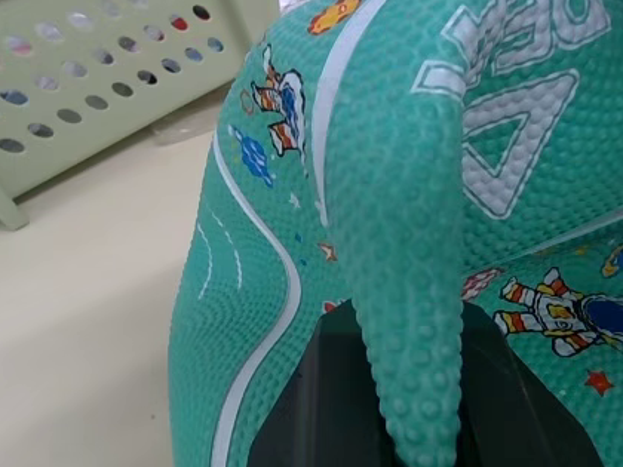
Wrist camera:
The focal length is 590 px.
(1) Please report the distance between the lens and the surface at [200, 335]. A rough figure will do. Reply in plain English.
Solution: The surface at [200, 335] sits about 14 cm away.
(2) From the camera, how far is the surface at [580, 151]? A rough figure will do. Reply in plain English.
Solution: Maybe 10 cm.
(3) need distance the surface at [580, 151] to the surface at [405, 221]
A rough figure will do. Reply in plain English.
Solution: About 6 cm apart.
